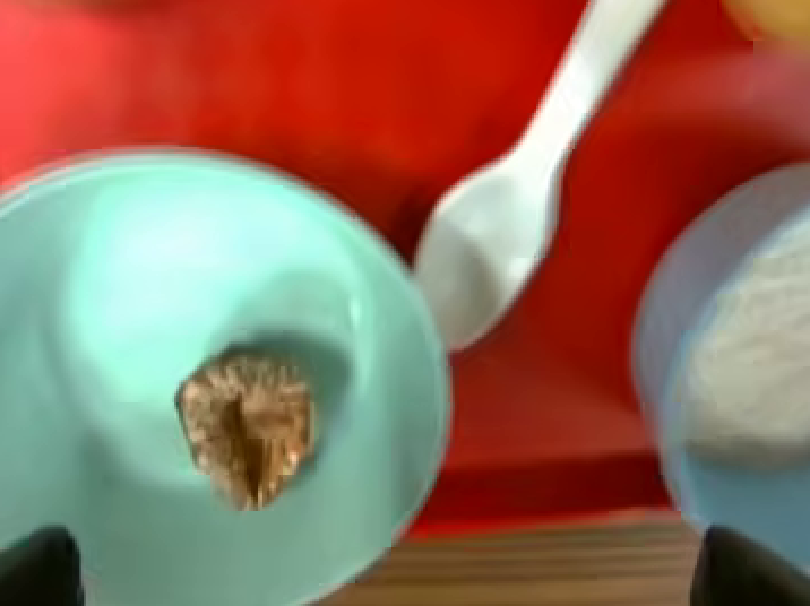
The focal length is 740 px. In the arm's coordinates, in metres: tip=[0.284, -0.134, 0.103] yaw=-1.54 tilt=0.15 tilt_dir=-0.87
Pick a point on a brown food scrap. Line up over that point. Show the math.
Brown food scrap: at (243, 401)
Spot straight below the gripper: (341, 288)
Offset right in the image ~ -0.027 m
Offset up in the image ~ -0.024 m
Image right, in the arm's axes = (cos(yaw), sin(yaw)) = (cos(-1.54), sin(-1.54)) = (0.031, -1.000)
Image up, in the arm's axes = (-sin(yaw), cos(yaw)) = (1.000, 0.031)
Move = offset right * image right + offset up * image up = -0.027 * (0.031, -1.000) + (-0.024) * (1.000, 0.031) = (-0.025, 0.026) m
New position = tip + move = (0.284, -0.134) + (-0.025, 0.026) = (0.259, -0.108) m
Length of the move = sqrt((-0.025)**2 + 0.026**2) = 0.036 m
Lined up already (within 0.02 m)? 0.036 >= 0.02, so no
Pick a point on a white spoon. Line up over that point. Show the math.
White spoon: at (494, 215)
Spot straight below the gripper: (341, 288)
Offset right in the image ~ 0.041 m
Offset up in the image ~ 0.019 m
Image right, in the arm's axes = (cos(yaw), sin(yaw)) = (cos(-1.54), sin(-1.54)) = (0.031, -1.000)
Image up, in the arm's axes = (-sin(yaw), cos(yaw)) = (1.000, 0.031)
Move = offset right * image right + offset up * image up = 0.041 * (0.031, -1.000) + 0.019 * (1.000, 0.031) = (0.020, -0.040) m
New position = tip + move = (0.284, -0.134) + (0.020, -0.040) = (0.304, -0.174) m
Length of the move = sqrt(0.020**2 + (-0.040)**2) = 0.045 m
Lined up already (within 0.02 m)? 0.045 >= 0.02, so no
